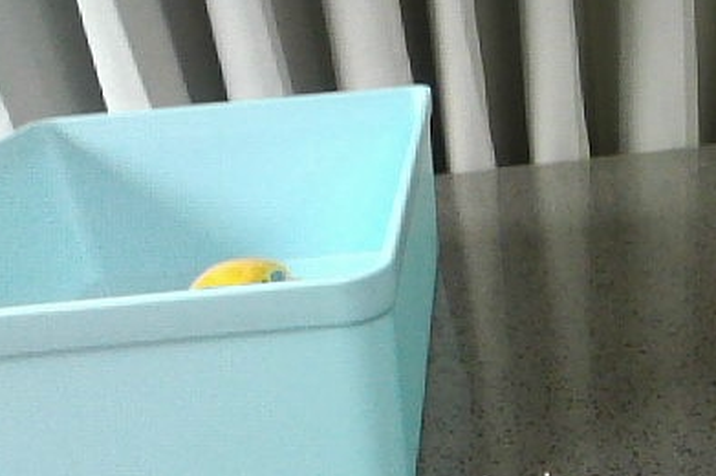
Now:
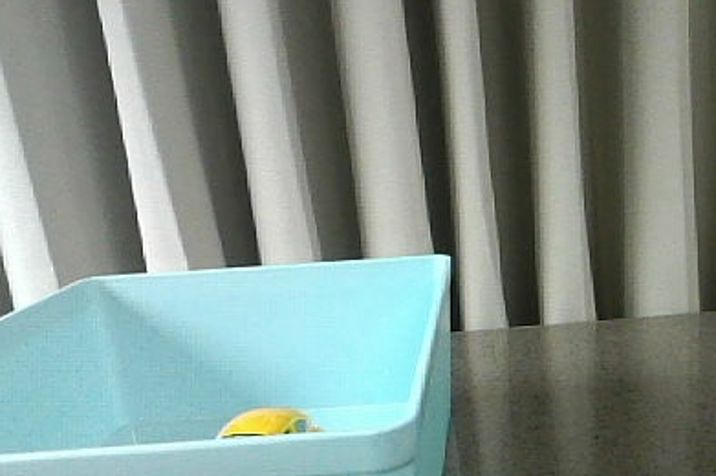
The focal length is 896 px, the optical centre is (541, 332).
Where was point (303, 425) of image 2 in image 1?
[279, 276]
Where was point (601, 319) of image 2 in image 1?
[595, 155]
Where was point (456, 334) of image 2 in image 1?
[442, 176]
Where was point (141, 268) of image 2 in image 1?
[102, 111]
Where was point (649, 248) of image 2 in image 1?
[644, 76]
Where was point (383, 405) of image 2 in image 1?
[359, 251]
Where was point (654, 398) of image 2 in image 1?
[651, 237]
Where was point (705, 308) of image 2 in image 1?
[705, 140]
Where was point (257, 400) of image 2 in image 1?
[229, 249]
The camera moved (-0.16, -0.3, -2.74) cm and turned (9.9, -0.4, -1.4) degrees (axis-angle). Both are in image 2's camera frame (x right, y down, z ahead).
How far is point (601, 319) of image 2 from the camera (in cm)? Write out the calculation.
In image 1: (595, 155)
Lens distortion: small
Corrected for the turn = (595, 155) rotated by (-9.9, 0.4, 1.4) degrees = (603, 313)
Shift in y = 313 - 319 = -6 px, too small to triangulate
Depth by eye ~ 80.7 cm
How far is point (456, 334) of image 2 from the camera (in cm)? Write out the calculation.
In image 1: (442, 176)
Lens distortion: small
Corrected for the turn = (442, 176) rotated by (-9.9, 0.4, 1.4) degrees = (452, 330)
Shift in x = 452 - 456 = -4 px, too small to triangulate
Depth by eye ~ 76.8 cm
